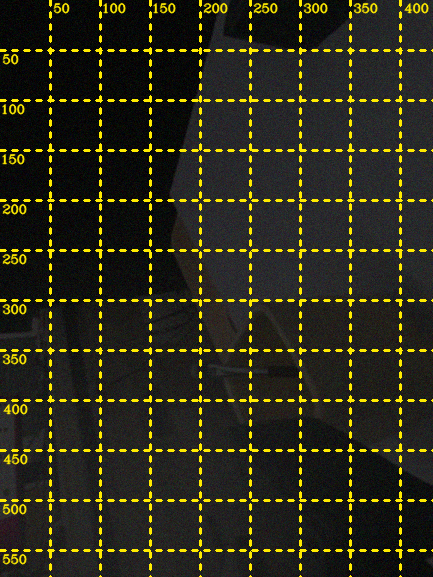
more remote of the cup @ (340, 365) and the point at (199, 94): the point at (199, 94)
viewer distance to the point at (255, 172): 0.422 metres
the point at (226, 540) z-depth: 1.897 metres
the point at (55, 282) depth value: 1.397 metres
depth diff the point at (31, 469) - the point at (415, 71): 1.361 metres
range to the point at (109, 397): 1.492 metres
